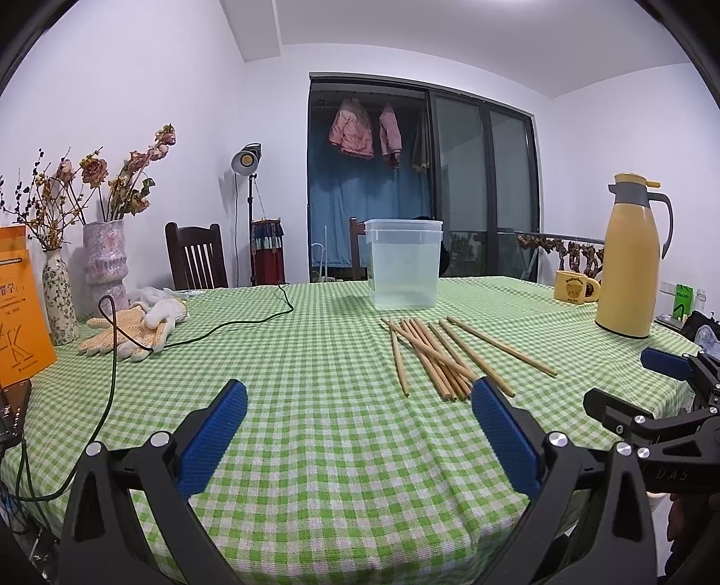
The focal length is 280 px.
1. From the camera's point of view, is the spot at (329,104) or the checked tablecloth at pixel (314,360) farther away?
The spot at (329,104).
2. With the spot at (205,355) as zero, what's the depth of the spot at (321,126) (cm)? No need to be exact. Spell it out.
Two hundred forty-nine centimetres.
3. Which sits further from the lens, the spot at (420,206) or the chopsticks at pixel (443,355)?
The spot at (420,206).
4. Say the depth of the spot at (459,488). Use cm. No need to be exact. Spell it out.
Thirteen centimetres.
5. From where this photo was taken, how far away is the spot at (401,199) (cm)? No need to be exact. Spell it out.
Three hundred twenty-six centimetres.
